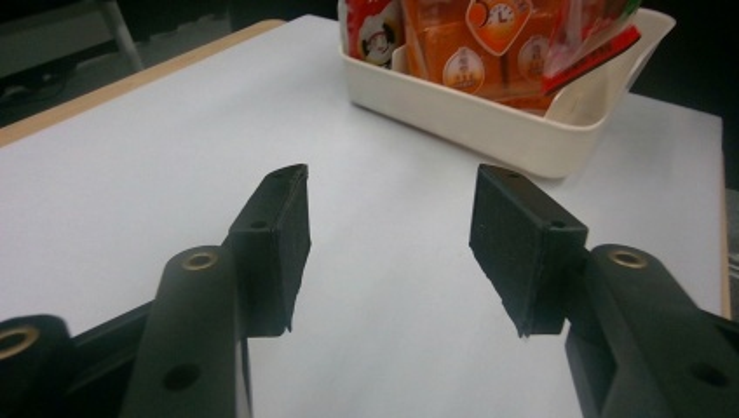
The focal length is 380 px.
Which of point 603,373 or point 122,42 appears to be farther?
point 122,42

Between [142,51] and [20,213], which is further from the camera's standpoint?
[142,51]

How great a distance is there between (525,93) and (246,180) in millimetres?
238

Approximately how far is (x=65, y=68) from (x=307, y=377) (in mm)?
2167

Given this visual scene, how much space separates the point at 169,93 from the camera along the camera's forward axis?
0.38m

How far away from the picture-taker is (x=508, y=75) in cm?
30.6

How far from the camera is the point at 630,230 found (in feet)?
0.84

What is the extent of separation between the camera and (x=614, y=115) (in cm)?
36.1

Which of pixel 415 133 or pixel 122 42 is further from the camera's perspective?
pixel 122 42

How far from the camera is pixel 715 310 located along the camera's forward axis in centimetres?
21.3

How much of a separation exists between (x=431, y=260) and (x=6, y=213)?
0.29 metres

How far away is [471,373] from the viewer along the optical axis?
0.615ft

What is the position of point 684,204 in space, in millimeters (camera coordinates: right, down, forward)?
(230, -4, 274)

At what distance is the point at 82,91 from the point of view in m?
1.65

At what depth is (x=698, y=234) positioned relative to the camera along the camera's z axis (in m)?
0.26

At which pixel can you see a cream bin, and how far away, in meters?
[487,124], 0.280 meters

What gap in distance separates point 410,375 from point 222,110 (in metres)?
0.30

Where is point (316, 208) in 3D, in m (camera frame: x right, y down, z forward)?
(-0.038, -0.001, 0.269)
